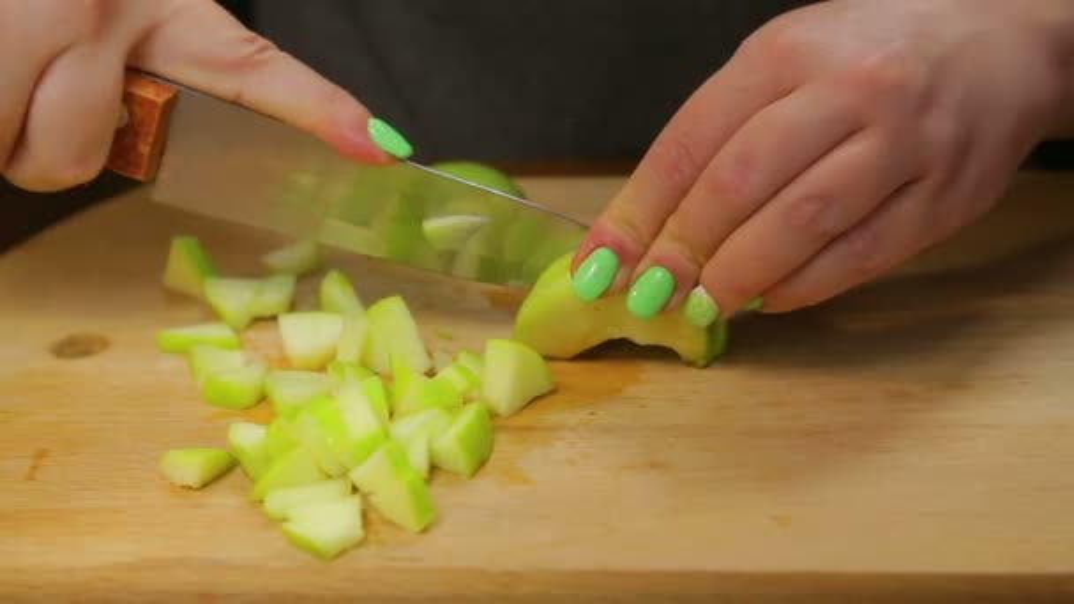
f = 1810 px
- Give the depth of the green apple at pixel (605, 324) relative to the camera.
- approx. 62.2 centimetres
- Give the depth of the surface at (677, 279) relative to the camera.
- approx. 59.3 centimetres
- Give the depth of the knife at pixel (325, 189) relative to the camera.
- approx. 65.0 centimetres
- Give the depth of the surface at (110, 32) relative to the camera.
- approx. 60.3 centimetres
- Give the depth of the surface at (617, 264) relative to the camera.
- approx. 59.5 centimetres
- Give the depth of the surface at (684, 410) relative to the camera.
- approx. 60.2 centimetres
